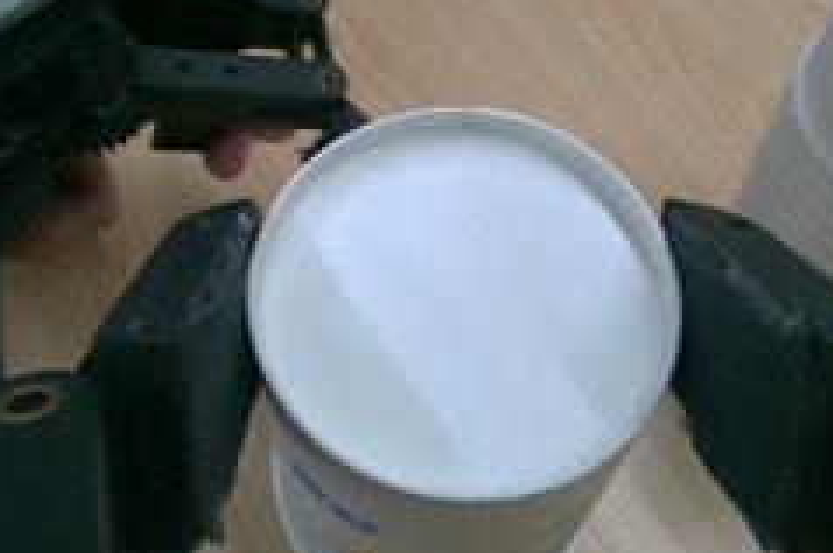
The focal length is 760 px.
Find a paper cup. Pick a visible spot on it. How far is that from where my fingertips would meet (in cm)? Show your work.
Where the fingertips would meet: at (450, 257), depth ≈ 11.2 cm
Paper cup: at (467, 295), depth ≈ 8.6 cm
Ahead = object depth - fingertip depth = 8.6 - 11.2 = -2.6 cm
Right of the fingertips ≈ 0.0 cm
Down from the fingertips ≈ 0.3 cm
Straight-line distance = sqrt(ahead^2 + right^2 + down^2) = sqrt((-2.6)^2 + 0.0^2 + 0.3^2) = 2.6 cm
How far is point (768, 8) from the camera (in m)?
0.310
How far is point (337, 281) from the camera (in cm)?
8.7
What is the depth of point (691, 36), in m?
0.306
